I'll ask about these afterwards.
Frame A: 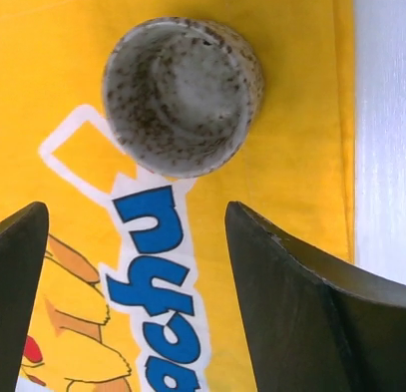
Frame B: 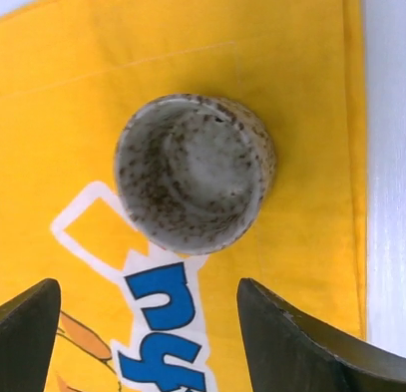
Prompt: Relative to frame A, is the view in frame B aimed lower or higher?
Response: Higher.

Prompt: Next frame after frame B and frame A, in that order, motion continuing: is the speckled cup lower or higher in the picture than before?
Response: Higher.

